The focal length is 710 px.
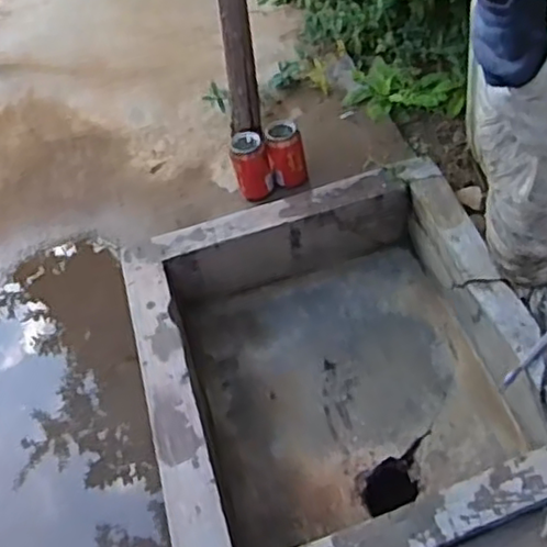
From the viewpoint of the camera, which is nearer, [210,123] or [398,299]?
[398,299]

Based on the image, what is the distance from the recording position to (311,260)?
132.8cm

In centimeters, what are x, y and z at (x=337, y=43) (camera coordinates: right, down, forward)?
(14.8, -52.7, 160.6)

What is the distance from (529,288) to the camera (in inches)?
41.30

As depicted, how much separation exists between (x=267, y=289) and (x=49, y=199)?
0.478m

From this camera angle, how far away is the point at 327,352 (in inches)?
48.65

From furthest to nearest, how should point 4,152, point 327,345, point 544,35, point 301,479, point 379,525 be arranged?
point 4,152
point 327,345
point 301,479
point 379,525
point 544,35

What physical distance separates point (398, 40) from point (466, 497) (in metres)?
1.103

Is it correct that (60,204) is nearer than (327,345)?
No

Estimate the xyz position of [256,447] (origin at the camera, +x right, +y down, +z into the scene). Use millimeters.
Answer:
(-24, 268, 1109)

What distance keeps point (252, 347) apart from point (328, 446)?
0.234 m

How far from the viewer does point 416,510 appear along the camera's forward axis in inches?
33.44

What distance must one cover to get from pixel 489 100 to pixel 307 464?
1.955ft

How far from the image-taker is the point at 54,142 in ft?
5.154

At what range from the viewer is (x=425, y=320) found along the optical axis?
4.102ft

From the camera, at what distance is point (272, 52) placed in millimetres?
1704

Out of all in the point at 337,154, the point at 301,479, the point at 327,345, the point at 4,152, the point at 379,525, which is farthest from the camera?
the point at 4,152

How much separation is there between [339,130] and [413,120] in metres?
0.162

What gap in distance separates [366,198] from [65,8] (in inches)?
48.80

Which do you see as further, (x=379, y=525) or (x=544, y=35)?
(x=379, y=525)

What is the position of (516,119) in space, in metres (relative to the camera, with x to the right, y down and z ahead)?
(0.289, -0.183, 0.818)

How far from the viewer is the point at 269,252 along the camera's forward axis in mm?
1276

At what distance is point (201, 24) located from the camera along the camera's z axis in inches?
73.81
